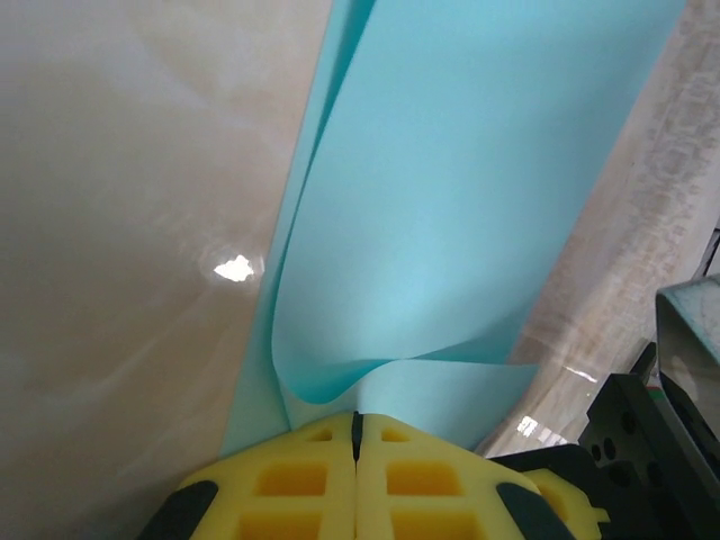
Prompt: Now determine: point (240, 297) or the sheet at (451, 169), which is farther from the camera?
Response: the sheet at (451, 169)

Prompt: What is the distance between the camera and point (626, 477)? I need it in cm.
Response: 12.4 cm

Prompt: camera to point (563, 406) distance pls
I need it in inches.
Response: 9.7 in

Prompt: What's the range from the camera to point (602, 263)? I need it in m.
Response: 0.195 m

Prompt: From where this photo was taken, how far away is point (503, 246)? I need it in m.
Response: 0.118 m

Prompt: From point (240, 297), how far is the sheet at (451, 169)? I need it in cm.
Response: 5.1 cm

